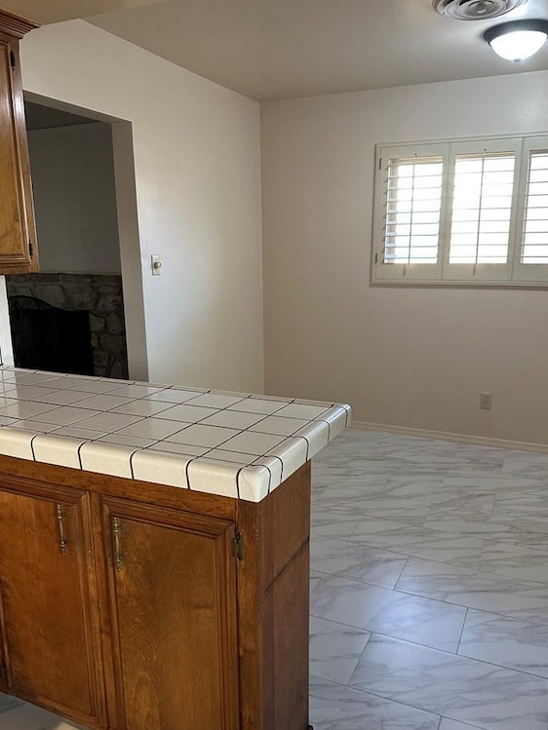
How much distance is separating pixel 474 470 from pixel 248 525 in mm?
2926

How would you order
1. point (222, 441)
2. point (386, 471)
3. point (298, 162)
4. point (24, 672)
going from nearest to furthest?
point (222, 441) < point (24, 672) < point (386, 471) < point (298, 162)

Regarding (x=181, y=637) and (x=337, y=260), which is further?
(x=337, y=260)

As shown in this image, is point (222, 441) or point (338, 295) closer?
point (222, 441)

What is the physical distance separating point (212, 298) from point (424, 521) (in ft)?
6.78

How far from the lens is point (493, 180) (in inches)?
160

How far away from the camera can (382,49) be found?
11.0ft

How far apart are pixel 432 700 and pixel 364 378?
2941 millimetres

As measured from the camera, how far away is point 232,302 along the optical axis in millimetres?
4522

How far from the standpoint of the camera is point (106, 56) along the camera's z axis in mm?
3114

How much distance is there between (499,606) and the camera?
96.7 inches

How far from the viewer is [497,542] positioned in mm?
2985

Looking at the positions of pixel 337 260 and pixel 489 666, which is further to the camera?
pixel 337 260

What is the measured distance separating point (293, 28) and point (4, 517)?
2.59 metres

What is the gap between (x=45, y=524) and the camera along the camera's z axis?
5.46ft

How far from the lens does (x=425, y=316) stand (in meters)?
4.42

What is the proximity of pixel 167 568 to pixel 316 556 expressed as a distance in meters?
1.50

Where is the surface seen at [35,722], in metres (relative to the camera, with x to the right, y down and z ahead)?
(-0.75, 1.13, 1.89)

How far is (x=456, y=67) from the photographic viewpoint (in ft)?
12.3

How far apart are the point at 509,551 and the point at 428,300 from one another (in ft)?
6.64

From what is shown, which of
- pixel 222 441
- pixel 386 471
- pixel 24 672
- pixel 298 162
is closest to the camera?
pixel 222 441

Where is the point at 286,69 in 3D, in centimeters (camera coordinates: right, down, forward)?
(8, -181, 374)

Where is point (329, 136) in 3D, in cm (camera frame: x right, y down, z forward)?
(41, -168, 449)
